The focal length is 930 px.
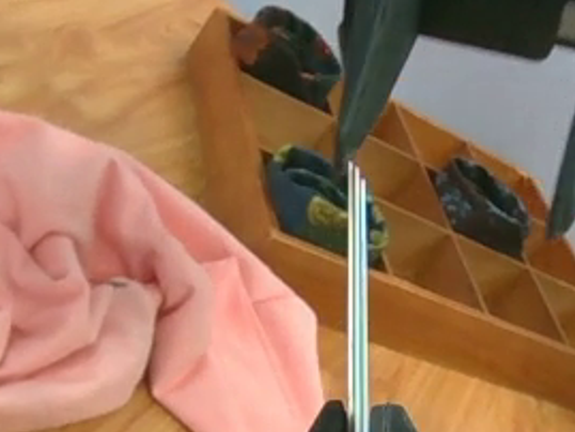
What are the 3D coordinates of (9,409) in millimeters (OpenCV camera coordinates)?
(-106, 75, 360)

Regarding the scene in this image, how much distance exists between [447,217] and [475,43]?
0.414 metres

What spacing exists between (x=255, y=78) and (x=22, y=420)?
346 millimetres

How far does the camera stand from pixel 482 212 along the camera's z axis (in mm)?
665

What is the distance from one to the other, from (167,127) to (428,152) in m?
0.257

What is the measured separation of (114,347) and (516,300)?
0.375 metres

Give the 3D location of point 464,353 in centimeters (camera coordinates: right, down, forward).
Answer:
(12.1, 9.3, 61.3)

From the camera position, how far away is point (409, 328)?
58.3 centimetres

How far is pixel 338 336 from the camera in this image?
1.859 feet

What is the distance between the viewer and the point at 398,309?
1.864 ft

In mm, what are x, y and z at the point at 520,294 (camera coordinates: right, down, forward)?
(177, 59, 686)

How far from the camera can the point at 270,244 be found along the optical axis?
517 mm

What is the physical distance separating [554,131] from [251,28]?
0.338 m

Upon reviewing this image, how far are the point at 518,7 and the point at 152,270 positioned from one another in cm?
23.4

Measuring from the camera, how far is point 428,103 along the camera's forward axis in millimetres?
883

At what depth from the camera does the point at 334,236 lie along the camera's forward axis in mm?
533

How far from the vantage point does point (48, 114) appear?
56.6cm

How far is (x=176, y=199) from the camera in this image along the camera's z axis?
518 millimetres
